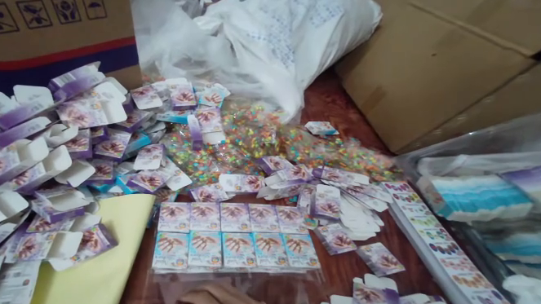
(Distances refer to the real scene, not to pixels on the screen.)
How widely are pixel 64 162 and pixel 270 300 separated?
1.133ft

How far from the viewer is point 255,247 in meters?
0.311

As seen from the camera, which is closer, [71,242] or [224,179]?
[71,242]

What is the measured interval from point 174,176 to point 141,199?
3.36 inches

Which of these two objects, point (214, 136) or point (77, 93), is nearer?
point (77, 93)

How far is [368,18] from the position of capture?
2.964 feet

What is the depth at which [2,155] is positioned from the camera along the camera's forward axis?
21.8 centimetres

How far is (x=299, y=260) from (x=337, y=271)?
103mm

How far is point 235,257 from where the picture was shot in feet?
0.949

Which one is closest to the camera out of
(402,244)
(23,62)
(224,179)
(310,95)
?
(23,62)

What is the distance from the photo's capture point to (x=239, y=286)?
310 mm

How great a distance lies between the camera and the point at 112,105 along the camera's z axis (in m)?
0.333

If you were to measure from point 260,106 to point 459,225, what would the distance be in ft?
1.506

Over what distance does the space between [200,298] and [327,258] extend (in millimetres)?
229

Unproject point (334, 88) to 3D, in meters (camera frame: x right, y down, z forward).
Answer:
(0.181, -0.249, 0.930)

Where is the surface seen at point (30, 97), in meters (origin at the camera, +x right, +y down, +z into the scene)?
(-0.289, -0.094, 0.273)

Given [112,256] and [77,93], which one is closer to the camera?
[112,256]

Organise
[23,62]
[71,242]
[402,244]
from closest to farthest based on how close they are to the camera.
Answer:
[71,242] < [23,62] < [402,244]

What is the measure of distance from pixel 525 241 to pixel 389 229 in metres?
0.166

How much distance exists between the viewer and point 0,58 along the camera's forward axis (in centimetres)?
25.0

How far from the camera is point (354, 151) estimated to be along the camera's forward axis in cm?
63.1

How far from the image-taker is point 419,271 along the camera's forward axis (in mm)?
430

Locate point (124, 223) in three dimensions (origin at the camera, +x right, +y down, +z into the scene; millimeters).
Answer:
(-181, 116, 276)
